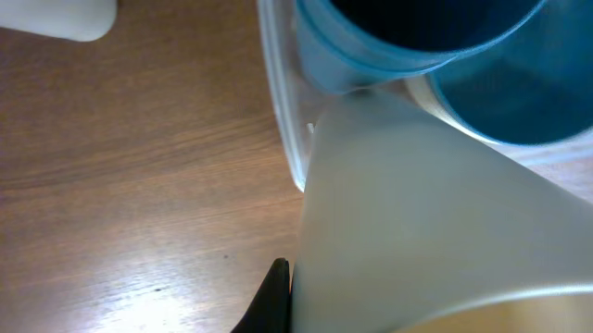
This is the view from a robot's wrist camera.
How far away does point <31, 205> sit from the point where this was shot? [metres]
I'd estimate 0.323 m.
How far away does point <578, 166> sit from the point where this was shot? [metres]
I'd estimate 0.319 m.
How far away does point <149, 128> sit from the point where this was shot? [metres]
I'd estimate 0.306 m.
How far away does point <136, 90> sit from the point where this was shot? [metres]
I'd estimate 0.299 m.
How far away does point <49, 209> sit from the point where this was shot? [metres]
I'd estimate 0.323 m.
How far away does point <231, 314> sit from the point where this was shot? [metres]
I'd estimate 0.354 m.
